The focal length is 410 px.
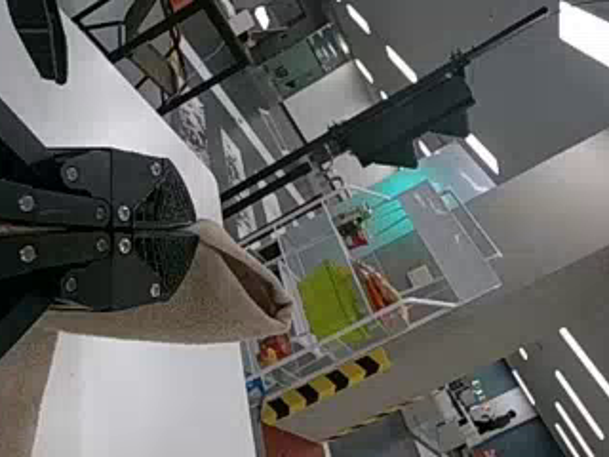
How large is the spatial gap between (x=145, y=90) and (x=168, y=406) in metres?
3.20

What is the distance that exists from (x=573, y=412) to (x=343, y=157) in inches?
297.86

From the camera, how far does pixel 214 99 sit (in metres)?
5.26

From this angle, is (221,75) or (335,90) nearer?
(221,75)

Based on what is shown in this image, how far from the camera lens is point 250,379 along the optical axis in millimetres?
1700

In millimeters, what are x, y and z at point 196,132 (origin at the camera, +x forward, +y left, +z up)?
(3966, 1002, 905)

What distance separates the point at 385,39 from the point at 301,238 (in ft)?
20.46

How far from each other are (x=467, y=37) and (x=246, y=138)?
10.235 feet

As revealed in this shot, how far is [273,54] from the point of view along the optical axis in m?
9.35

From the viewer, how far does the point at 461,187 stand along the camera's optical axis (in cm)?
268.5

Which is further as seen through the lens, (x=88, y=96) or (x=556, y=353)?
(x=556, y=353)

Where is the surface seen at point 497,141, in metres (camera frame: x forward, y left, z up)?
(4.670, -2.268, 1.015)

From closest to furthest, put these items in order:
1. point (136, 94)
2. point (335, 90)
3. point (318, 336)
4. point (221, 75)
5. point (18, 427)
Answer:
point (18, 427) < point (136, 94) < point (318, 336) < point (221, 75) < point (335, 90)

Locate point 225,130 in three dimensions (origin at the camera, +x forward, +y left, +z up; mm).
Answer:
(5028, 935, 1175)

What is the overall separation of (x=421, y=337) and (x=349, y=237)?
2.370 feet

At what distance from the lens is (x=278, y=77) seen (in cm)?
961.3

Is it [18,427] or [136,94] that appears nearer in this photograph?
[18,427]

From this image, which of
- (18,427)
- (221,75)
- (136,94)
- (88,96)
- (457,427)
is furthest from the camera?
(457,427)

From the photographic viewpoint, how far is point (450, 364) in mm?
2516

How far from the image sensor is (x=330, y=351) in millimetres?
1747

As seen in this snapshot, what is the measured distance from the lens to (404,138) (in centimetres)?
225.9

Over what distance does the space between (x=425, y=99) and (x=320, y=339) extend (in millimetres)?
1395

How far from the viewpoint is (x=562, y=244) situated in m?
2.09
